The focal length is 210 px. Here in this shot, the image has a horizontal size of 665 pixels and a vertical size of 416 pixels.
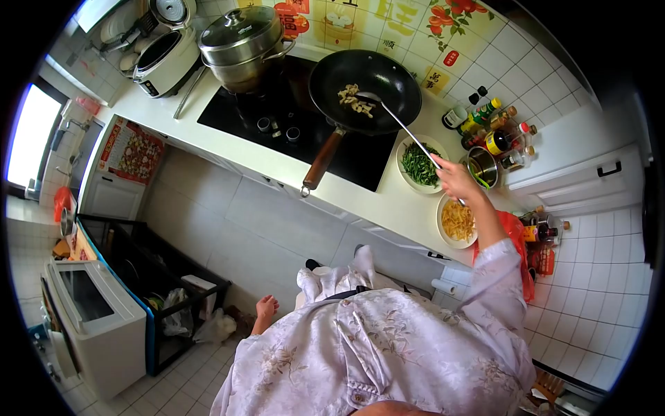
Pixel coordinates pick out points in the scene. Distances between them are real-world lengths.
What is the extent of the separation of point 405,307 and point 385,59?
689mm

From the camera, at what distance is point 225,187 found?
1303mm

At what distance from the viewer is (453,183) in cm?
37.0

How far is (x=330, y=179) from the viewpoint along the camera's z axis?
0.64 m

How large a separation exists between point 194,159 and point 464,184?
1552 millimetres

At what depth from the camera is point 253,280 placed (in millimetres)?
1309

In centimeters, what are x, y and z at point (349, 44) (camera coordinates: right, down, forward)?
(5.8, -60.7, 57.7)

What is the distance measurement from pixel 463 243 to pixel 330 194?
48.3 cm

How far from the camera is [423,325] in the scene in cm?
22.9

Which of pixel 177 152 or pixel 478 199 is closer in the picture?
pixel 478 199

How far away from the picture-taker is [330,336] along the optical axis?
0.849 feet

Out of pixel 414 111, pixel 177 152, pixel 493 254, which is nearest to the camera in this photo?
pixel 493 254

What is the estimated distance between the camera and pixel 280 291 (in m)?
1.32

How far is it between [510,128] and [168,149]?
1984 millimetres

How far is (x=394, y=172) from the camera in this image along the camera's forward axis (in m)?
0.63

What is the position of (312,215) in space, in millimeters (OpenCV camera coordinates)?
(-123, 2, 1293)

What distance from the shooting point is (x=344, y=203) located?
656mm

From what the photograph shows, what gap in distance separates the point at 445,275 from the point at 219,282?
1.54 metres

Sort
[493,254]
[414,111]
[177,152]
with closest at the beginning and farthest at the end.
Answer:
[493,254], [414,111], [177,152]

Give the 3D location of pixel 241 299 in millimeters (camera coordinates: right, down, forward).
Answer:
(-626, 572, 1275)

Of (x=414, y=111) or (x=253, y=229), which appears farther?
(x=253, y=229)

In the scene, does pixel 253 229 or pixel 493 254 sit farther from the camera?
pixel 253 229

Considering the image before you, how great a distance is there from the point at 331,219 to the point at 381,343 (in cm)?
108.3
